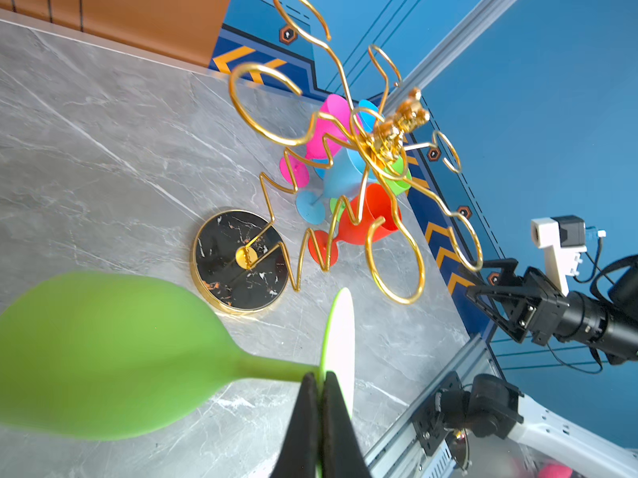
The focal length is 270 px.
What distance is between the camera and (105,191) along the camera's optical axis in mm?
353

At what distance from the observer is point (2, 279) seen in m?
0.27

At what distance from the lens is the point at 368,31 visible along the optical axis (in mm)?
636

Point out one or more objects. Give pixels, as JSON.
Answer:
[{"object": "green glass", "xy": [99, 355]}]

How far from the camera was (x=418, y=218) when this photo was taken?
902 millimetres

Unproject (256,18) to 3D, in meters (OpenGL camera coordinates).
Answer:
(-0.121, 0.403, -0.518)

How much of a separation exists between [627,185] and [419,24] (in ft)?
1.88

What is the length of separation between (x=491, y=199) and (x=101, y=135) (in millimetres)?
864

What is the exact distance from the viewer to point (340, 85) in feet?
2.51

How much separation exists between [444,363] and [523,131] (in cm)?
57.4

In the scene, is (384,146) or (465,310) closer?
(384,146)

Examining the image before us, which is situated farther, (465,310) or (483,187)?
(465,310)

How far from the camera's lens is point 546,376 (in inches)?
27.31

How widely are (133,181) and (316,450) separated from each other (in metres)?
0.43

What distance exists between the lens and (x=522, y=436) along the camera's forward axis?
1.490 ft

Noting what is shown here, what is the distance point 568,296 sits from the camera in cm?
34.1

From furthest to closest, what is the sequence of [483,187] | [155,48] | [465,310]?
[465,310], [483,187], [155,48]

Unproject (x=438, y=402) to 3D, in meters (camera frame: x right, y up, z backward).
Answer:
(0.245, -0.316, -0.558)
